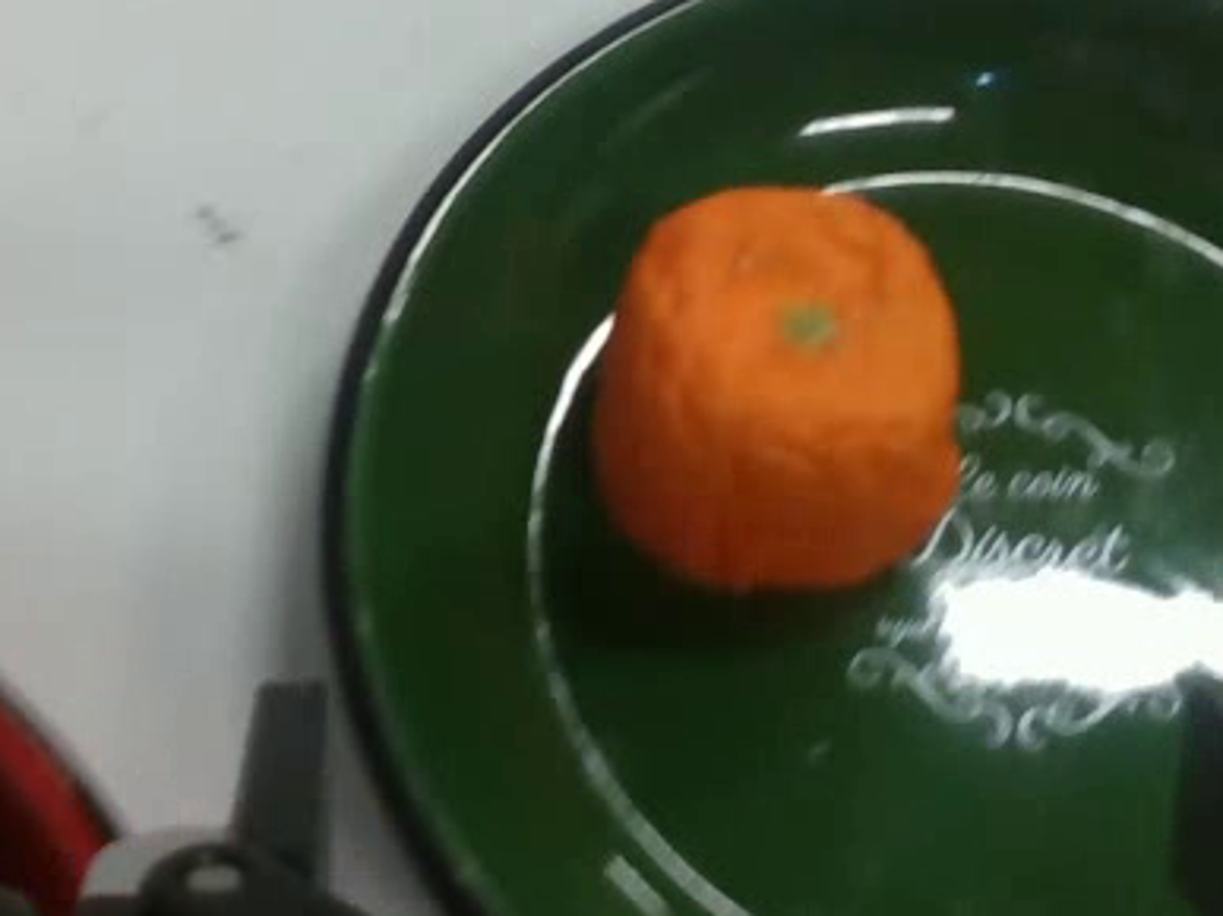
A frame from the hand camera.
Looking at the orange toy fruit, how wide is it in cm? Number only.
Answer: 5.7
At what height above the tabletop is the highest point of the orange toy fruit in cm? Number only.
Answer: 4.6
